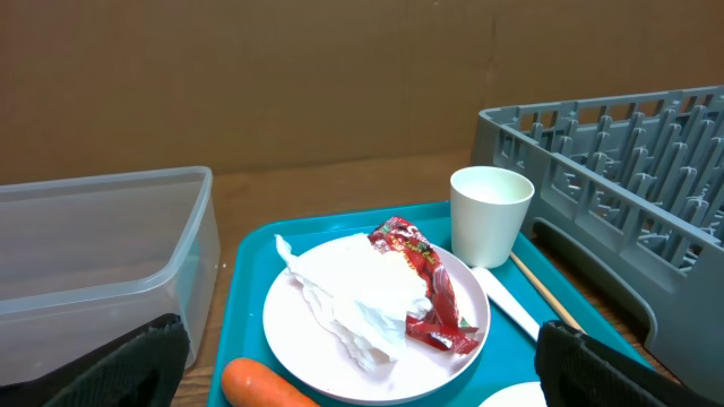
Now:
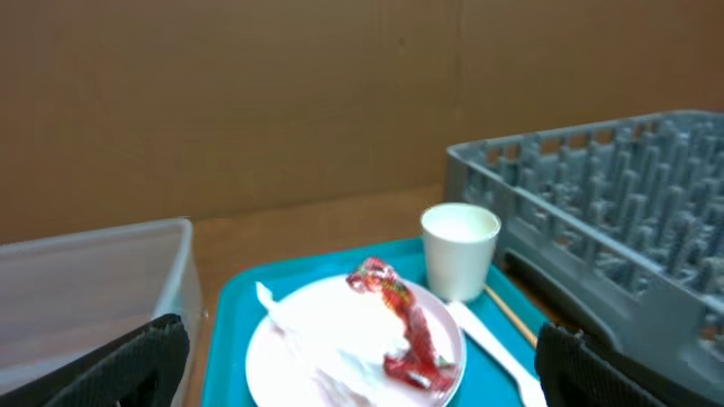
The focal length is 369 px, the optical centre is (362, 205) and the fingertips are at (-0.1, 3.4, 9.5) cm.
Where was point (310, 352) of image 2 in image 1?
[329, 305]
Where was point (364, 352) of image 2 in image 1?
[386, 308]
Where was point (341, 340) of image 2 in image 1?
[361, 295]
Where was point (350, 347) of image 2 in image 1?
[371, 302]
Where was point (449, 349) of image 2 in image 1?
[472, 314]
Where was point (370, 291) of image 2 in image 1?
[392, 250]
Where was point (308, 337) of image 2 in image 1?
[327, 290]
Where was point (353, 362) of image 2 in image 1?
[375, 317]
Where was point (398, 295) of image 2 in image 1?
[422, 256]
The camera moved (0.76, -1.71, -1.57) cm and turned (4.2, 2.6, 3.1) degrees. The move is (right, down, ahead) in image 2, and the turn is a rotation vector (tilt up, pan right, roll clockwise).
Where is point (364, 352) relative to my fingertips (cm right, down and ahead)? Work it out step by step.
Same point in image 1: (386, 308)
Lens distortion: small
Without the rotation = (386, 308) rotated by (-4.2, -2.6, -3.1) degrees = (376, 336)
Disparity in y = 336 - 352 = -16 px
Pixels from centre = 336 - 205 = 131 px
Depth = (focal length * move down - pixels from centre * move ahead) / disparity = (369 * (-1.71) - 131 * (-1.57)) / (-16) = (-630.99 - (-205.67)) / (-16) = -425.32 / (-16) = 26.6 cm
Right of the camera = (x - centre x) * depth / focal length = (364 - 362) * 26.6 / 369 = 0.1 cm
Down from the camera = (y - centre y) * depth / focal length = (352 - 205) * 26.6 / 369 = 10.6 cm
Offset = (right, down, depth) - fingertips = (0.1, 10.6, 26.6) - (-0.1, 3.4, 9.5) = (0.2, 7.2, 17.1) cm
Would closing now pinch that exact spot? no
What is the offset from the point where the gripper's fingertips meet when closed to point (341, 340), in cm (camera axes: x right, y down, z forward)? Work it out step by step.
Same point in image 1: (361, 295)
Lens distortion: small, but the point shifts too little to triangulate reliably
Estimated depth ≈ 28.4 cm
Right of the camera = (x - centre x) * depth / focal length = (341 - 362) * 28.4 / 369 = -1.6 cm
Down from the camera = (y - centre y) * depth / focal length = (340 - 205) * 28.4 / 369 = 10.4 cm
Offset = (right, down, depth) - fingertips = (-1.6, 10.4, 28.4) - (-0.1, 3.4, 9.5) = (-1.5, 7.0, 18.9) cm
Would closing now pinch that exact spot? no
